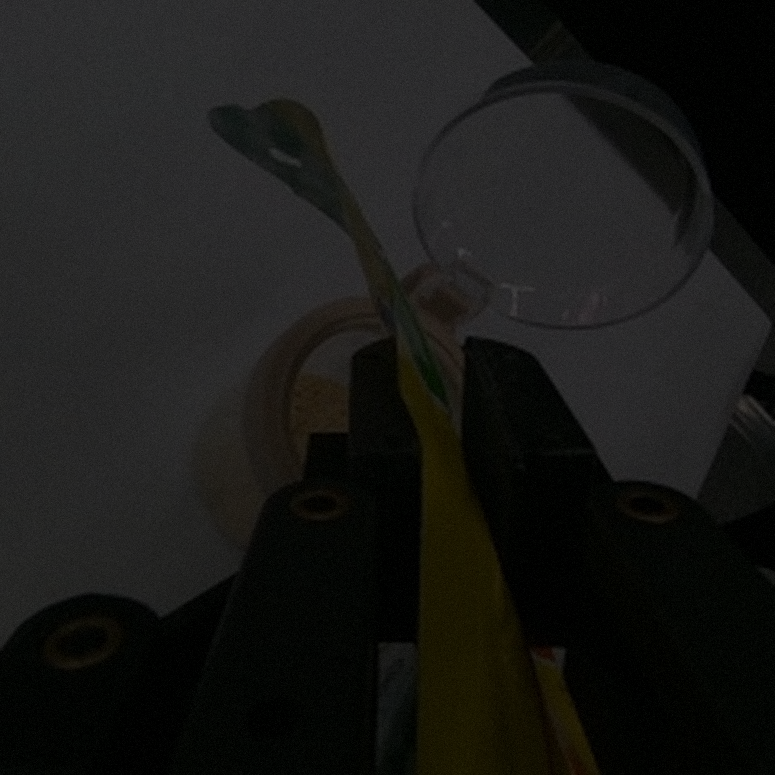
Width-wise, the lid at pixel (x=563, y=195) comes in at 8 cm.
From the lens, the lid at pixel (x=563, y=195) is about 20 cm away.
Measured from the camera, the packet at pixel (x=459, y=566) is 8 cm away.
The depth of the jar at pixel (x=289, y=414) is 20 cm.
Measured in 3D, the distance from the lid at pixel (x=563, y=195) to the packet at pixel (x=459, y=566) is 15 cm.
